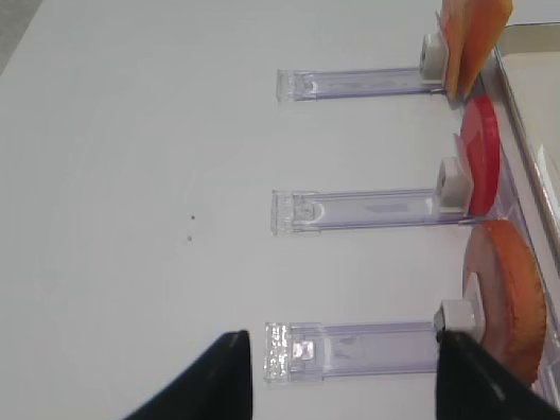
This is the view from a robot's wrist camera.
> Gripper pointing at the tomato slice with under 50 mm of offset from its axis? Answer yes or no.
no
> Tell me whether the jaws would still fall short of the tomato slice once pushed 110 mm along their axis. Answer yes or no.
yes
